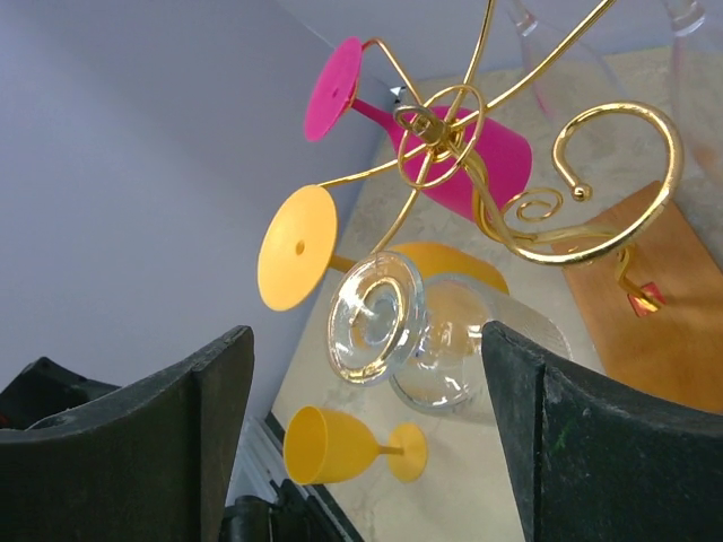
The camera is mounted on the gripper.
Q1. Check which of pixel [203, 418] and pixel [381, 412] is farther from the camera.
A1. pixel [381, 412]

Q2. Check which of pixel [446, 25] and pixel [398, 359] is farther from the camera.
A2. pixel [446, 25]

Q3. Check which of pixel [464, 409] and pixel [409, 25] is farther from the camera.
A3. pixel [409, 25]

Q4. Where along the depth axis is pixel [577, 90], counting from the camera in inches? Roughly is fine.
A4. 22

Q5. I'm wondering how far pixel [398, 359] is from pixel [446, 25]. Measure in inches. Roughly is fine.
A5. 24

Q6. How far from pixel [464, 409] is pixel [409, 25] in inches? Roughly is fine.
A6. 26

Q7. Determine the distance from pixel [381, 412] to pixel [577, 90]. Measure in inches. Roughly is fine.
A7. 20

